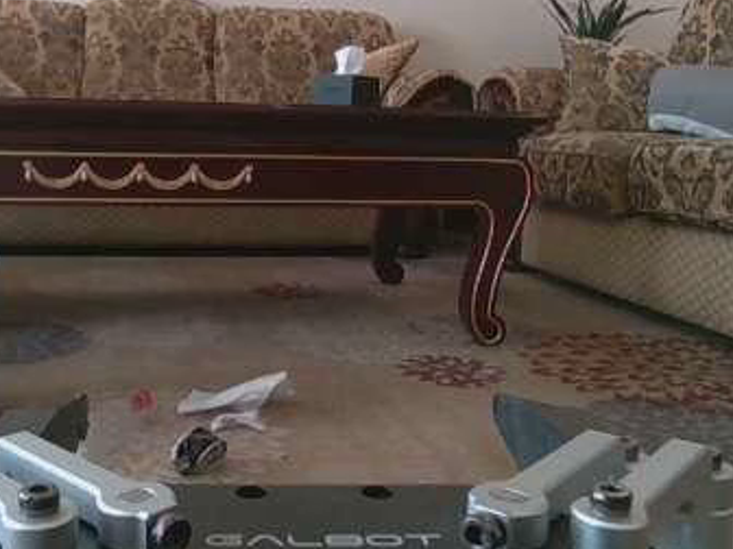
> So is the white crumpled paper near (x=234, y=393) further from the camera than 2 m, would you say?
no
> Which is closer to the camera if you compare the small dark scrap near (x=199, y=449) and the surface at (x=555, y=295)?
the small dark scrap near (x=199, y=449)
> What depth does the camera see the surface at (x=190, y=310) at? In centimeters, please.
209.4 cm
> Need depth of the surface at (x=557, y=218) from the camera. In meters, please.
2.575 m
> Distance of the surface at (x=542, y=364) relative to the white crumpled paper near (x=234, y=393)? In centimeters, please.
70.0 cm
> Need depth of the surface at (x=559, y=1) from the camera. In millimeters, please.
4036 mm
